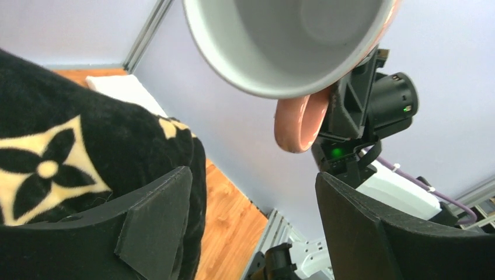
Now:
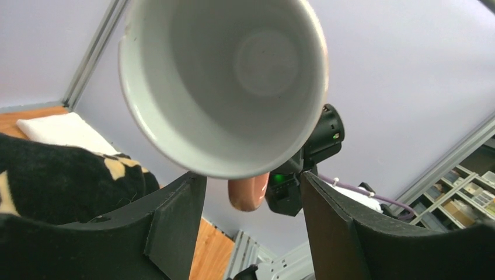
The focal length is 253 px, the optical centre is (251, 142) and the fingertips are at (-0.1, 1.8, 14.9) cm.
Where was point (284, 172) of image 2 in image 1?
[341, 136]
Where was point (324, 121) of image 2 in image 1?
[394, 92]
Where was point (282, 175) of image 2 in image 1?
[340, 150]
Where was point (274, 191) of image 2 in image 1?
[331, 165]
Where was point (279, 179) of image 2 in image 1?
[337, 153]
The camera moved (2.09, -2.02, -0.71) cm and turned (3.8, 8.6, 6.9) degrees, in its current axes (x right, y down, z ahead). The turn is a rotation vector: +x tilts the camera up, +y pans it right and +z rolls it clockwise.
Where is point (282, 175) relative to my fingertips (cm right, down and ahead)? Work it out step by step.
In image 1: (340, 150)
Lens distortion: small, but the shift is too small to rely on once the turn is undone
Depth by eye ≈ 34.0 cm
Right of the camera = (x − centre x) × depth / focal length = (282 − 251) × 34.0 / 253 = 4.2 cm
Down from the camera = (y − centre y) × depth / focal length = (175 − 142) × 34.0 / 253 = 4.4 cm
Offset = (right, down, depth) − fingertips = (4.2, 4.4, 34.0) − (-0.1, 1.8, 14.9) = (4.3, 2.6, 19.1) cm
Between the fingers? no
